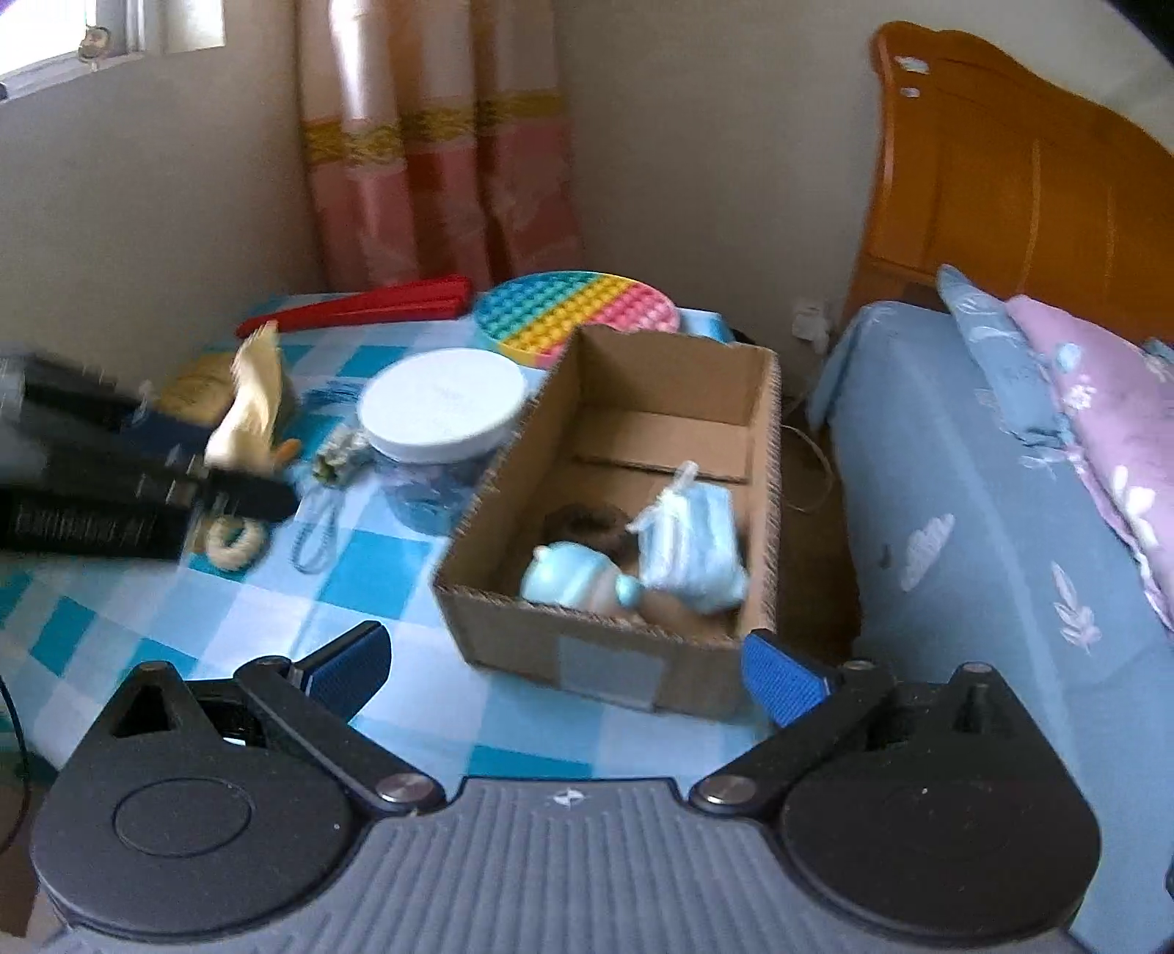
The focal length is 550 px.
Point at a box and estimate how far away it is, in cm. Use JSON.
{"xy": [603, 651], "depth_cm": 21.0}
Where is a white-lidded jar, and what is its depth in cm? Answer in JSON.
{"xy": [440, 409], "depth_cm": 29.3}
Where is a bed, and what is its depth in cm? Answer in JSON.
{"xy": [990, 514], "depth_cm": 49.3}
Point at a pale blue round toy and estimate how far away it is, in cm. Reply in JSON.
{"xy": [574, 584], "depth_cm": 23.0}
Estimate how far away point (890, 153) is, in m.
0.733
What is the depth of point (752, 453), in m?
0.350
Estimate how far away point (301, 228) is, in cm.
65.3
